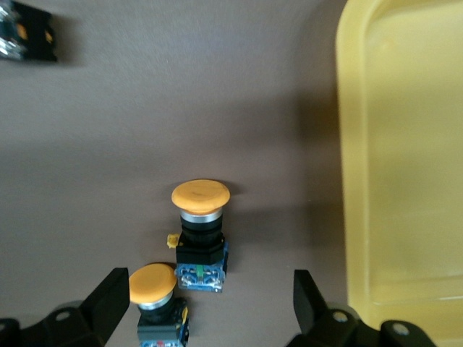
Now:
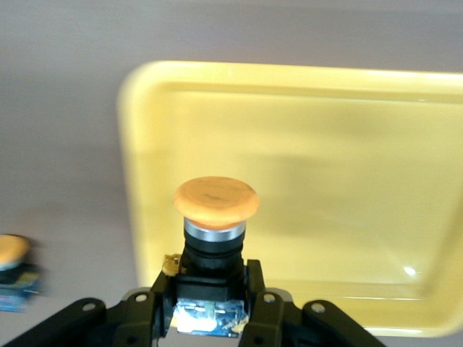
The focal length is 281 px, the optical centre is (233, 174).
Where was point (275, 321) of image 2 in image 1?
on the gripper
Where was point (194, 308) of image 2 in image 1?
moved
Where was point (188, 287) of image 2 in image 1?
moved
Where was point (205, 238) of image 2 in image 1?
moved
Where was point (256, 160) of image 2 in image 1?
out of view
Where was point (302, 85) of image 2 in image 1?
out of view
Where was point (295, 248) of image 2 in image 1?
out of view
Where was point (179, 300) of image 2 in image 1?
moved
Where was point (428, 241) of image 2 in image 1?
out of view
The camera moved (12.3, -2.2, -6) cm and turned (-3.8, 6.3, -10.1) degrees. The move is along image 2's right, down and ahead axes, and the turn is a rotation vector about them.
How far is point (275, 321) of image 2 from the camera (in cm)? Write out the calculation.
Same point in image 1: it moves with the camera, so can't triangulate
Depth ~ 10.1 cm
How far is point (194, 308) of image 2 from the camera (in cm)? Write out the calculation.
Same point in image 1: it moved, so can't triangulate
Depth ~ 13.6 cm
